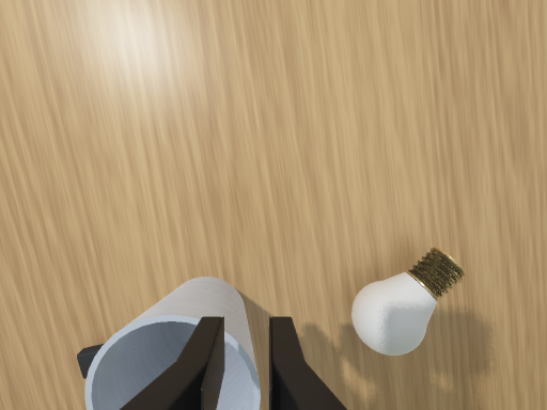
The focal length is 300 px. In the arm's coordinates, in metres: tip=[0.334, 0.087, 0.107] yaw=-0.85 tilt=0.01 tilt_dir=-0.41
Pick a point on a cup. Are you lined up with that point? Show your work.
Cup: pixel (167, 342)
Going straight down, the gripper lands at: (255, 259)
Gap right in the image: about -0.059 m
Gap up in the image: about -0.053 m
Image right, in the arm's axes = (cos(yaw), sin(yaw)) = (cos(-0.85), sin(-0.85)) = (0.660, -0.751)
Image up, in the arm's axes = (-sin(yaw), cos(yaw)) = (0.751, 0.660)
Move = gap right * image right + gap up * image up = -0.059 * (0.660, -0.751) + (-0.053) * (0.751, 0.660) = (-0.079, 0.009) m
New position = tip + move = (0.334, 0.087) + (-0.079, 0.009) = (0.255, 0.096) m
Length of the move = sqrt((-0.079)^2 + 0.009^2) = 0.080 m
Lined up (within 0.02 m)? 0.080 >= 0.02, so no
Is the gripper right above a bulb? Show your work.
Bulb: pixel (404, 303)
Going straight down, the gripper lands at: (255, 259)
Gap right in the image: about 0.092 m
Gap up in the image: about -0.015 m
Image right, in the arm's axes = (cos(yaw), sin(yaw)) = (cos(-0.85), sin(-0.85)) = (0.660, -0.751)
Image up, in the arm's axes = (-sin(yaw), cos(yaw)) = (0.751, 0.660)
Move = gap right * image right + gap up * image up = 0.092 * (0.660, -0.751) + (-0.015) * (0.751, 0.660) = (0.049, -0.079) m
New position = tip + move = (0.334, 0.087) + (0.049, -0.079) = (0.383, 0.008) m
Length of the move = sqrt(0.049^2 + (-0.079)^2) = 0.093 m
Lined up (within 0.02 m)? 0.093 >= 0.02, so no
